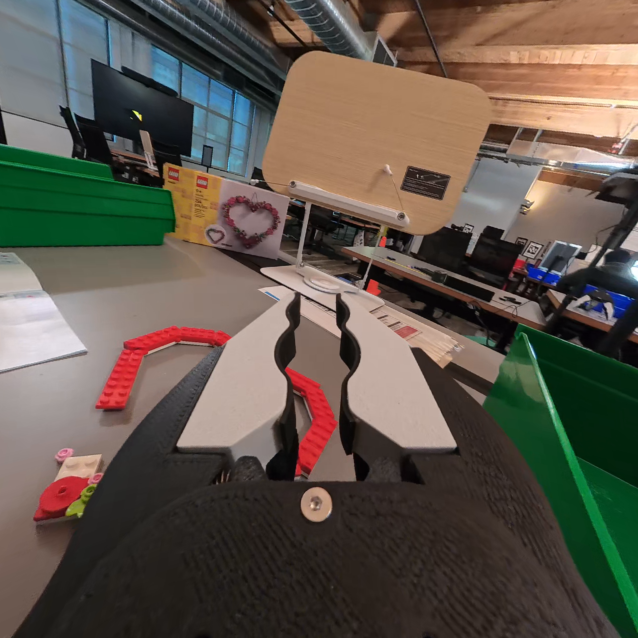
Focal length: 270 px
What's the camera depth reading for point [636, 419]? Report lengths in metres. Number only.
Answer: 0.24
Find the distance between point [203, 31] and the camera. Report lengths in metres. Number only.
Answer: 4.41
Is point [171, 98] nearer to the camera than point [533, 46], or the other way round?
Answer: point [533, 46]
